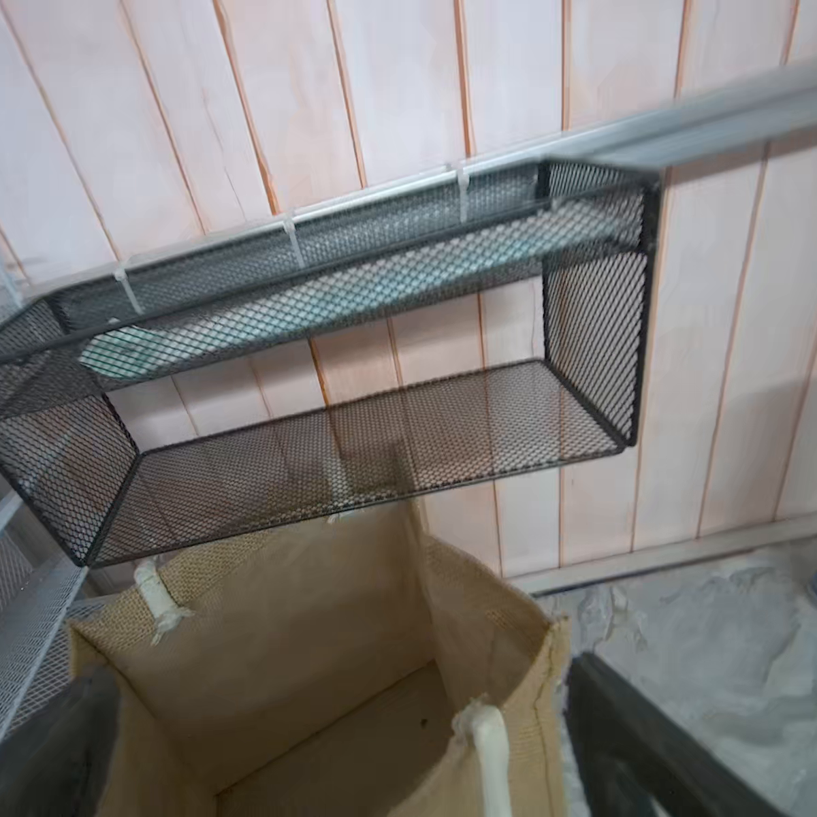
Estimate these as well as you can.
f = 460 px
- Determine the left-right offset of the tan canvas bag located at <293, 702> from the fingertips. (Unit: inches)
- Centering the tool tip on the tan canvas bag located at <293, 702> calls for a sideways translation of 1.5 inches to the left.
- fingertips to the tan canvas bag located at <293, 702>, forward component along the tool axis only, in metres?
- Along where the gripper points, the separation between its tips and the tan canvas bag located at <293, 702> is 0.159 metres.
